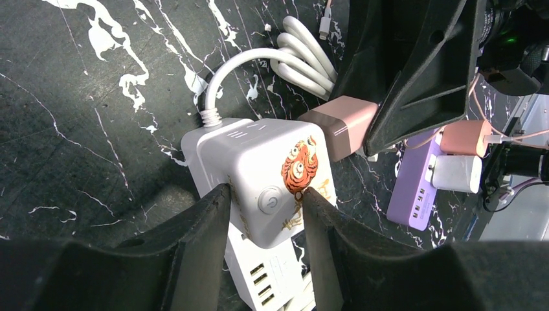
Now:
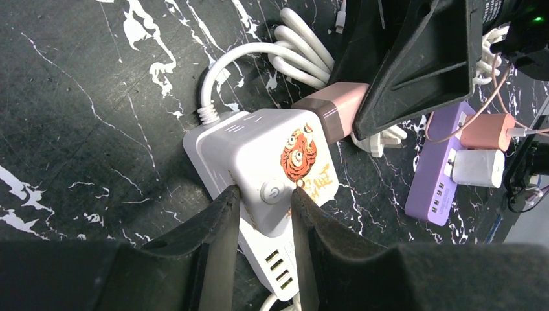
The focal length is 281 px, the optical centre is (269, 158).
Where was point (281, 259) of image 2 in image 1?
[266, 273]
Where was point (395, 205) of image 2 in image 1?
[378, 211]
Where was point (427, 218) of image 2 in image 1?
[408, 223]
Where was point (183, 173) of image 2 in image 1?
[159, 191]
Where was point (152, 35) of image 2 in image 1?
[121, 44]
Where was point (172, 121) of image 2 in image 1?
[146, 136]
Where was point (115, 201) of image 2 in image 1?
[83, 224]
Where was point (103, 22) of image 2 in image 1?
[65, 30]
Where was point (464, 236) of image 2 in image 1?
[443, 237]
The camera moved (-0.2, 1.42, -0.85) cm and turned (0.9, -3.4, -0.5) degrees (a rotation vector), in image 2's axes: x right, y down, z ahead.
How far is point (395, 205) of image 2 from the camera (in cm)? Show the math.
In image 1: (378, 211)
Lens distortion: small
With the camera's turn undone = (378, 211) rotated by (-0.9, 3.4, 0.5) degrees = (398, 218)
Parallax in y = 218 - 205 = 13 px
Pixels from centre = 218 - 158 = 60 px
Depth = (focal length * move down - pixels from centre * move ahead) / parallax = (281 * 1.42 - 60 * (-0.85)) / 13 = (399.02 - (-51)) / 13 = 450.02 / 13 = 34.6 cm
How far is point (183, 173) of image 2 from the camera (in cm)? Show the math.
In image 1: (159, 191)
Lens distortion: small
With the camera's turn undone = (159, 191) rotated by (-0.9, 3.4, 0.5) degrees = (177, 194)
Parallax in y = 194 - 173 = 21 px
Pixels from centre = 194 - 158 = 36 px
Depth = (focal length * move down - pixels from centre * move ahead) / parallax = (281 * 1.42 - 36 * (-0.85)) / 21 = (399.02 - (-30.6)) / 21 = 429.62 / 21 = 20.5 cm
